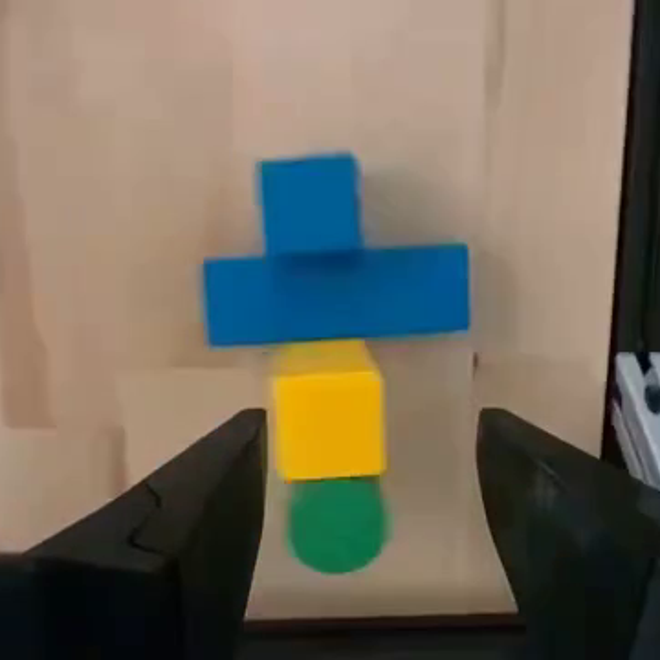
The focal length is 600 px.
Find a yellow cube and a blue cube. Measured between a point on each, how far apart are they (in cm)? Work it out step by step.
Yellow cube: at (329, 420), depth ≈ 15.3 cm
Blue cube: at (307, 198), depth ≈ 17.9 cm
Offset in the image plane ≈ 6.3 cm
Depth offset = 17.9 − 15.3 = 2.6 cm
Straight-line distance = √(offset in the image plane² + depth offset²) = √(6.3² + 2.6²) = 6.8 cm
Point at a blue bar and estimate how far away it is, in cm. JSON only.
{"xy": [336, 292], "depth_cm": 19.8}
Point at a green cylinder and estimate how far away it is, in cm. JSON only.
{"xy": [336, 525], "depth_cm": 16.2}
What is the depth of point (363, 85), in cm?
20.4
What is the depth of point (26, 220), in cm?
20.8
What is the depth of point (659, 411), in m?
0.212
